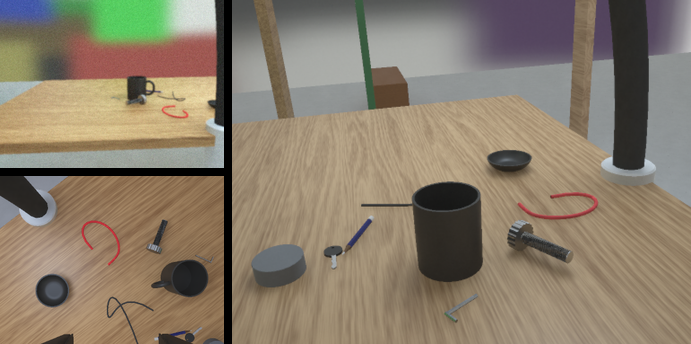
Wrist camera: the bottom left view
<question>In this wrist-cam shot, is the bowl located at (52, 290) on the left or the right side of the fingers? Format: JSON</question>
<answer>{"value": "left"}</answer>
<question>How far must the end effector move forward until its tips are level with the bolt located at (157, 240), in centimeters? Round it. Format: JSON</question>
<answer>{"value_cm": 37}</answer>
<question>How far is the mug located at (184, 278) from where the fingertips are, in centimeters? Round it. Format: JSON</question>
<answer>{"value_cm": 43}</answer>
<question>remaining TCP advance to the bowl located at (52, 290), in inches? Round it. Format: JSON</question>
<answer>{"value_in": 15}</answer>
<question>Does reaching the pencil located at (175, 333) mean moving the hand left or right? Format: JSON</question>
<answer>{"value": "right"}</answer>
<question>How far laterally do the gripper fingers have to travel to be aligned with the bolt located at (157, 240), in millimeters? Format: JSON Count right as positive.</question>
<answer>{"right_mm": 102}</answer>
